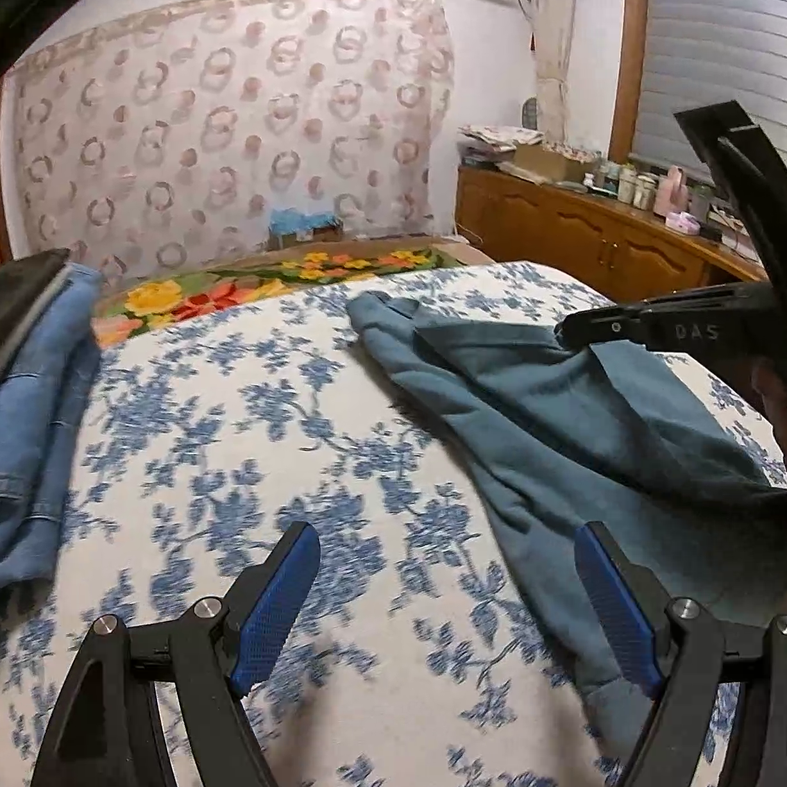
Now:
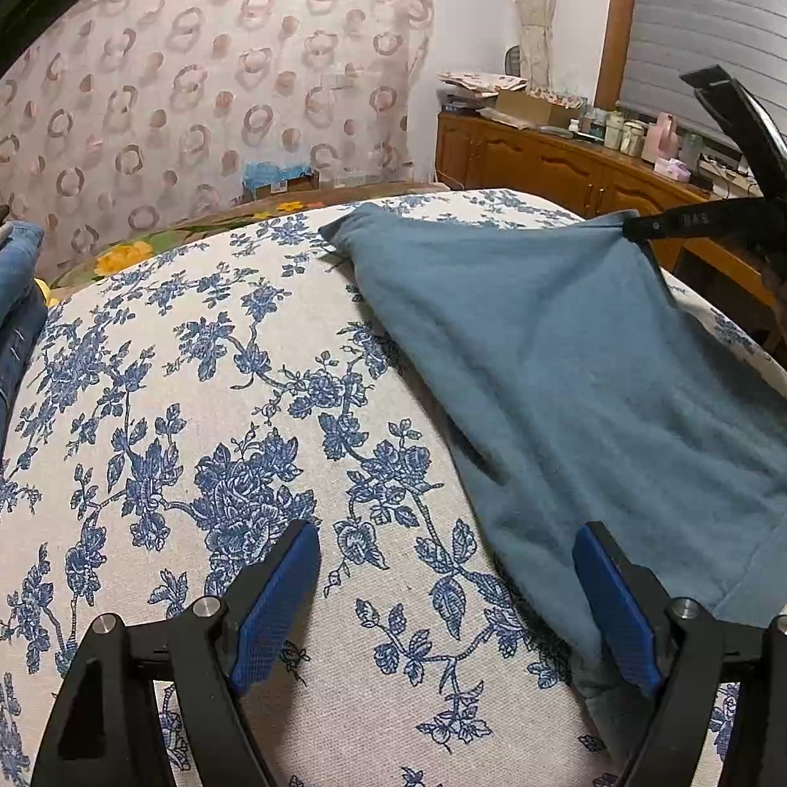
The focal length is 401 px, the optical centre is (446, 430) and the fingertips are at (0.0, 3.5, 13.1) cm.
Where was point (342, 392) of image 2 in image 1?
[396, 458]
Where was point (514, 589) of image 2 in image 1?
[534, 612]
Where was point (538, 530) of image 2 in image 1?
[555, 564]
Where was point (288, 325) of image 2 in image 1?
[345, 396]
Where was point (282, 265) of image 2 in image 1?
[332, 337]
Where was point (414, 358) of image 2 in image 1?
[457, 433]
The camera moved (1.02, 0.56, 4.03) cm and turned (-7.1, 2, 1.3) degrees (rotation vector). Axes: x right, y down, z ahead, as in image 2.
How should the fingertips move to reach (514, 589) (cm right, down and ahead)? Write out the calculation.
In image 1: (534, 612)
Lens distortion: too large to triangulate
Estimated depth: about 11.1 cm
Right of the camera: about 2.0 cm
Down from the camera: about 4.7 cm
Offset = (right, down, depth) - fingertips = (2.0, 4.7, 11.1) - (0.0, 3.5, 13.1) = (2.0, 1.2, -2.0) cm
Between the fingers? maybe
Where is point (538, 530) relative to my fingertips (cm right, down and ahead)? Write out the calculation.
In image 1: (555, 564)
Lens distortion: too large to triangulate
Estimated depth: about 11.7 cm
Right of the camera = (x - centre x) * depth / focal length = (538 - 446) * 11.7 / 401 = 2.7 cm
Down from the camera = (y - centre y) * depth / focal length = (530 - 430) * 11.7 / 401 = 2.9 cm
Offset = (right, down, depth) - fingertips = (2.7, 2.9, 11.7) - (0.0, 3.5, 13.1) = (2.7, -0.6, -1.4) cm
Between the fingers? maybe
